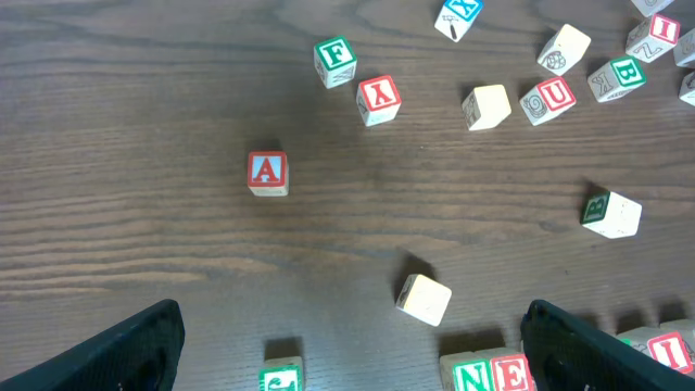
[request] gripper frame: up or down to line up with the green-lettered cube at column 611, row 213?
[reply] down
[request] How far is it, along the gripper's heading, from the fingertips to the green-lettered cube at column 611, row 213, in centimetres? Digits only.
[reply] 20
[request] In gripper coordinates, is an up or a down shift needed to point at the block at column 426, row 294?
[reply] down
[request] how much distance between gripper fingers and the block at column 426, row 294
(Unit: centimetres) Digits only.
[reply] 19
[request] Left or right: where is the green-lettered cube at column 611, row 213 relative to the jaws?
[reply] right
